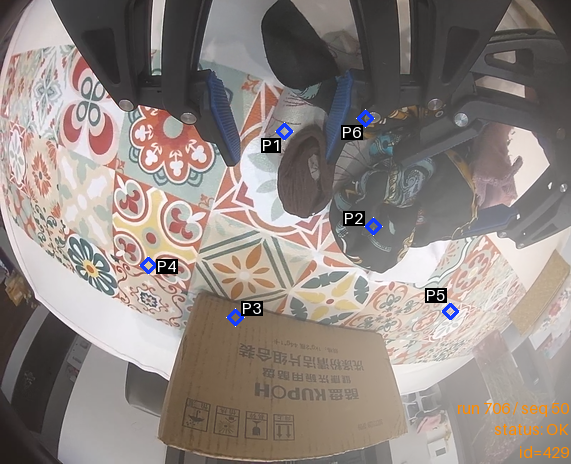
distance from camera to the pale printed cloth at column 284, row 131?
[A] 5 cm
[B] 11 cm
[B]
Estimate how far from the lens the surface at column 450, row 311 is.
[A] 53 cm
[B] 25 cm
[B]
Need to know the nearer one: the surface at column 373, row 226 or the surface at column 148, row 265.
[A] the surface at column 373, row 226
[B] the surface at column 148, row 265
[A]
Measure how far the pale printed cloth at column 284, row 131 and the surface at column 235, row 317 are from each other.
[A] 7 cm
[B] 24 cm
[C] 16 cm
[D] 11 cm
[C]
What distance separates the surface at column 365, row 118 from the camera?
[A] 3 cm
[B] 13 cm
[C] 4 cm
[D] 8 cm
[D]
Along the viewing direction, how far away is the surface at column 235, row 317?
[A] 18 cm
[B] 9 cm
[A]
